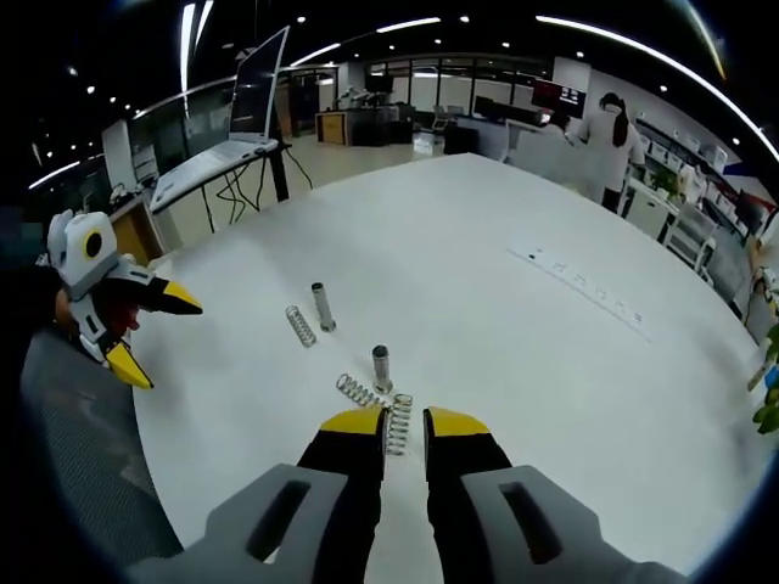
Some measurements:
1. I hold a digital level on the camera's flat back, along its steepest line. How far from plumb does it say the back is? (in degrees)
43
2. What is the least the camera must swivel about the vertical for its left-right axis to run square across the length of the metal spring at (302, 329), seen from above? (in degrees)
37
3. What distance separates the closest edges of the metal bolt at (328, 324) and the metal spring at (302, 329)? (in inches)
0.4
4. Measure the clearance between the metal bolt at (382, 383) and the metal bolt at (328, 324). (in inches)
2.8
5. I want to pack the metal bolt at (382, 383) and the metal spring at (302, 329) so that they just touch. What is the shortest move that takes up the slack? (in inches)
2.9
